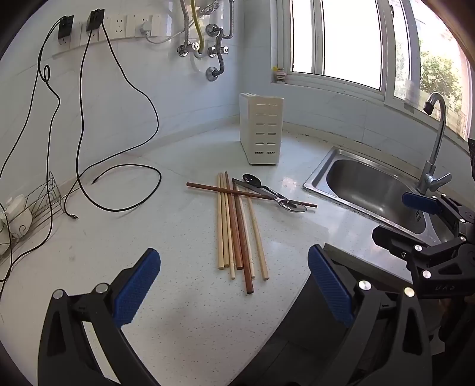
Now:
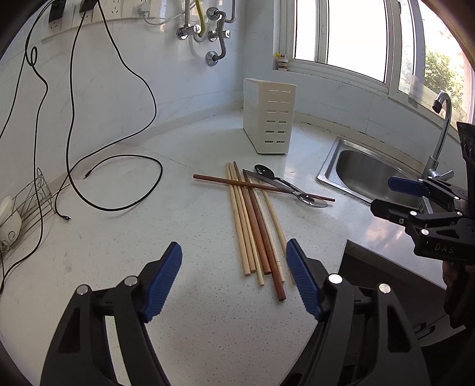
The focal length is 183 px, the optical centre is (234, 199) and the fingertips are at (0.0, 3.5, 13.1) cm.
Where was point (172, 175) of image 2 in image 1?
[169, 183]
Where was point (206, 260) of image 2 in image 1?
[187, 255]
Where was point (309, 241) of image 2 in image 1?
[285, 243]
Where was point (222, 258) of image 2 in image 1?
[201, 254]
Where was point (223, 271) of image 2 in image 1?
[201, 264]
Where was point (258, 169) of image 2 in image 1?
[246, 178]
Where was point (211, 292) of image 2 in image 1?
[188, 281]
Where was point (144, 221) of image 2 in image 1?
[141, 221]
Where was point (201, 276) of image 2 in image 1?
[182, 268]
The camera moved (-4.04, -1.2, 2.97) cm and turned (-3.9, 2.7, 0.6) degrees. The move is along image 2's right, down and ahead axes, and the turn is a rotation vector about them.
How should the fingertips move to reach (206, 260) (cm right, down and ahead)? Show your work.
Same point in image 1: (187, 255)
Lens distortion: small
Corrected for the turn = (187, 255) rotated by (3.9, -2.7, -0.6) degrees = (179, 243)
Shift in x = 179 − 206 = -27 px
Pixels from centre = 179 − 234 = -55 px
Depth = (focal length × move right − pixels from centre × move ahead) / shift = (183 × (-4.04) − (-55) × 2.97) / (-27) = (-739.32 − (-163.35)) / (-27) = -575.97 / (-27) = 21.3 cm
Right of the camera ≈ -3.5 cm
Down from the camera ≈ 7.5 cm
Offset = (right, down, depth) − fingertips = (-3.5, 7.5, 21.3) − (0.0, 3.5, 13.1) = (-3.5, 4.0, 8.2) cm
Between the fingers? no
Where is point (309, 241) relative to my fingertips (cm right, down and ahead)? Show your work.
Same point in image 1: (285, 243)
Lens distortion: too large to triangulate
Depth by eye ≈ 22.9 cm
Right of the camera ≈ 10.2 cm
Down from the camera ≈ 5.7 cm
Offset = (right, down, depth) − fingertips = (10.2, 5.7, 22.9) − (0.0, 3.5, 13.1) = (10.2, 2.2, 9.8) cm
Between the fingers? no
